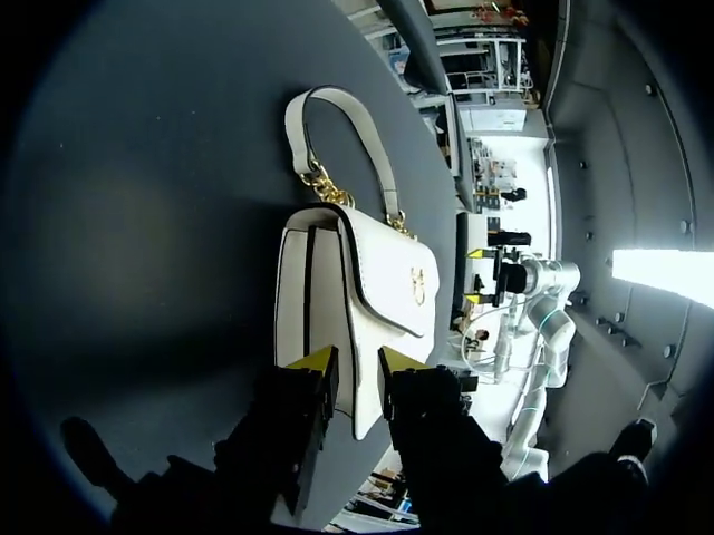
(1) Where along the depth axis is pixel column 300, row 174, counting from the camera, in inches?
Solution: 5.8 inches
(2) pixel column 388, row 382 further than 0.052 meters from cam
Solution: yep
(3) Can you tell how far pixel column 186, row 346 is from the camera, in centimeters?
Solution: 9.0 centimeters
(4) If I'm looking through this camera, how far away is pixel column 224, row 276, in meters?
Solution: 0.111 meters
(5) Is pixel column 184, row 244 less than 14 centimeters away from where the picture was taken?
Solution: yep
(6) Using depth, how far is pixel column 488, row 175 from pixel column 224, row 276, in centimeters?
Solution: 549.1 centimeters
